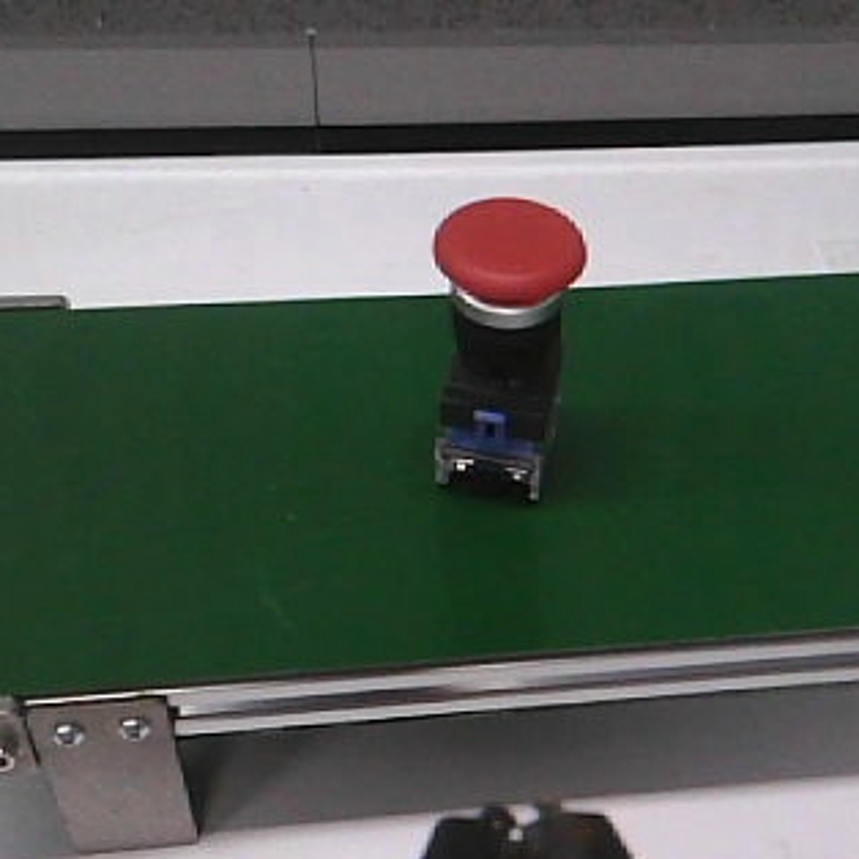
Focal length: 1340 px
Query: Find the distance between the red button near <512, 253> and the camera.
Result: About 32.8 cm
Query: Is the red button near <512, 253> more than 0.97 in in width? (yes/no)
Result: Yes
